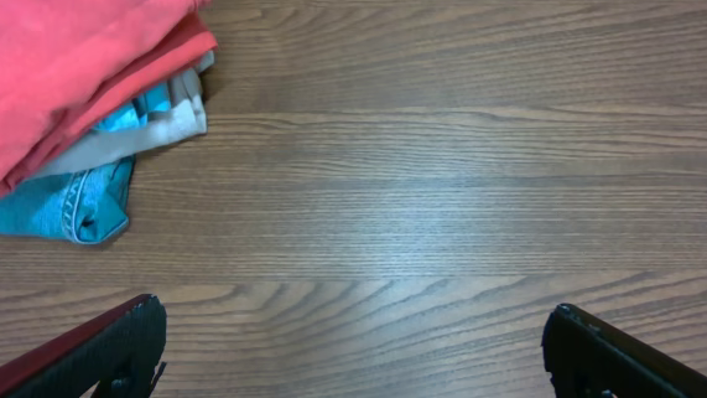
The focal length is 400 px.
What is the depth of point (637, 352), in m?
0.07
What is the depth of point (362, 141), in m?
0.38
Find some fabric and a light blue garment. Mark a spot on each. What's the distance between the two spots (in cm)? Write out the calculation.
Fabric: pixel (68, 13), depth ~ 25.7 cm
Light blue garment: pixel (66, 206), depth ~ 32.2 cm
Gap across the image ~ 13.9 cm
Depth gap = 32.2 - 25.7 = 6.5 cm
Total distance = sqrt(gap across the image**2 + depth gap**2) = sqrt(13.9**2 + 6.5**2) = 15.3 cm
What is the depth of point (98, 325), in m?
0.07
